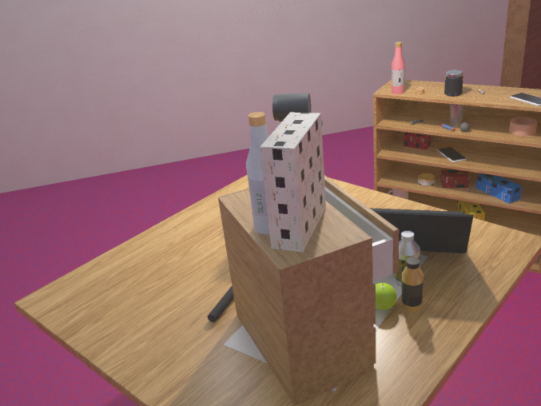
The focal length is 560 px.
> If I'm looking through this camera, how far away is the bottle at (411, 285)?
129.4 centimetres
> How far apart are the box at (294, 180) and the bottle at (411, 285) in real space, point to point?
51.8 centimetres
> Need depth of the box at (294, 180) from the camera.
93.4 centimetres
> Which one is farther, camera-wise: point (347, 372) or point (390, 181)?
Point (390, 181)
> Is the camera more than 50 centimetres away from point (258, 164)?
Yes
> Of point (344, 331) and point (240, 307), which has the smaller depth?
Point (344, 331)
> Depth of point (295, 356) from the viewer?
106.2 centimetres
